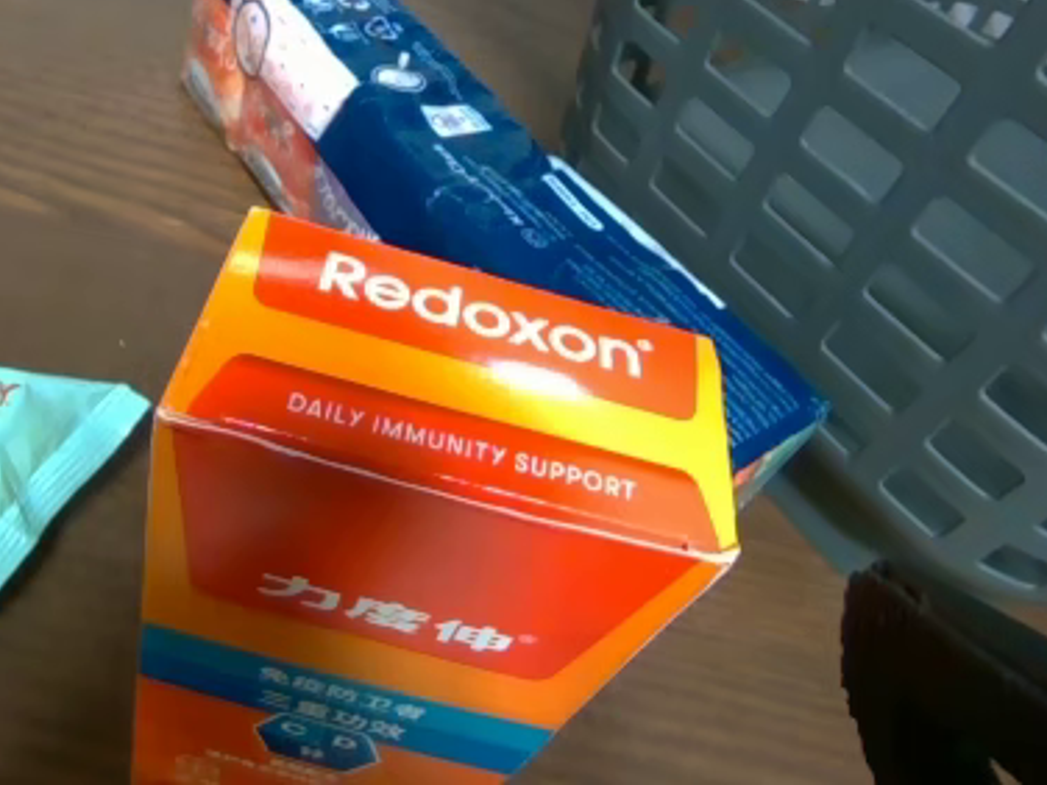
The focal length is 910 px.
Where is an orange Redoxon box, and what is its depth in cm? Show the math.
Location: (444, 474)
Opposite edges: (152, 493), (733, 531)
Apparent size = sqrt((733 - 152)^2 + (531 - 493)^2) = 582 px
True size ≈ 6.9 cm
Depth = focal length * true size / apparent size = 910 * 6.9 / 582 = 10.8 cm
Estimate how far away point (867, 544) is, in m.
0.271
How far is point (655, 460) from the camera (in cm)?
10.7
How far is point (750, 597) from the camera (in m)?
0.269
